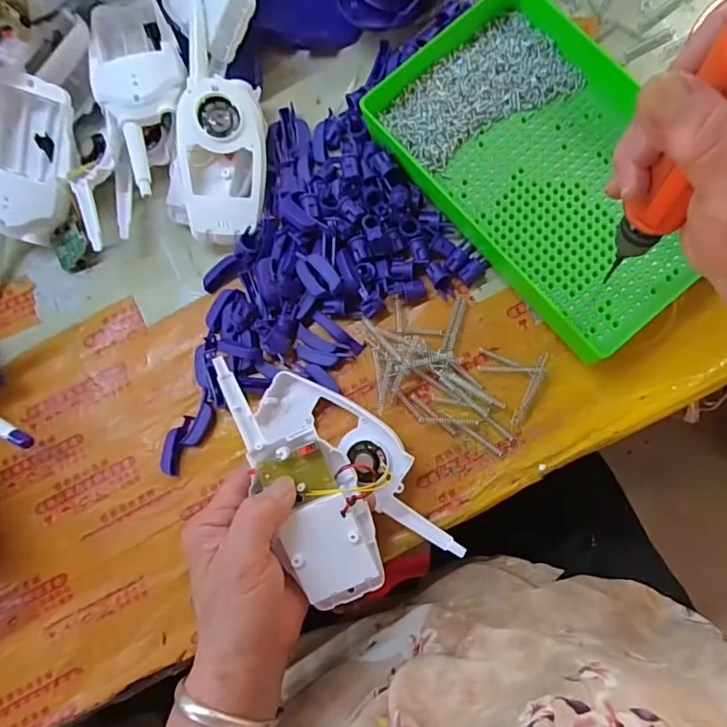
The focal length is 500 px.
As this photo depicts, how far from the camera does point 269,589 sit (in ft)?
0.900

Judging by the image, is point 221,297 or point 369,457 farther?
point 221,297

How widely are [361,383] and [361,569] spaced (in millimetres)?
129

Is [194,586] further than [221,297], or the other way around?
[221,297]

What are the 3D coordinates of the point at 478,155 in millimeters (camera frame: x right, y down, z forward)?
(86, -149, 374)

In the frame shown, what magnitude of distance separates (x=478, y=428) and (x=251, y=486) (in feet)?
0.505

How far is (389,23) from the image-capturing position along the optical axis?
397mm

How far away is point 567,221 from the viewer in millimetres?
352

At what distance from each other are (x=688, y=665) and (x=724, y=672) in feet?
0.059

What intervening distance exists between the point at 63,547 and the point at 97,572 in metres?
0.032

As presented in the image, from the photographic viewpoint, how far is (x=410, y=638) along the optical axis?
1.042 feet

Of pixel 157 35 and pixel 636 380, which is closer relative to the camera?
pixel 636 380

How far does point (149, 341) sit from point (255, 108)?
0.186m

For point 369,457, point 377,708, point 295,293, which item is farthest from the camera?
point 295,293

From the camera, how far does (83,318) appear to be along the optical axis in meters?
0.412

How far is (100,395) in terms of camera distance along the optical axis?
393mm

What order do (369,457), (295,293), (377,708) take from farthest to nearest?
(295,293)
(369,457)
(377,708)

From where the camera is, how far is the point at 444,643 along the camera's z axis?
30.8cm

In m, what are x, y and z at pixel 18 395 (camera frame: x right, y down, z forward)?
(-0.253, 0.027, 0.401)

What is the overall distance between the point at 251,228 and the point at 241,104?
0.084 m

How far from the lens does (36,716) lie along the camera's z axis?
341mm

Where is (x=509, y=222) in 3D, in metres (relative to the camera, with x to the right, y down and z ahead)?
(0.105, -0.098, 0.360)

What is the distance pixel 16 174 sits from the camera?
1.335 ft
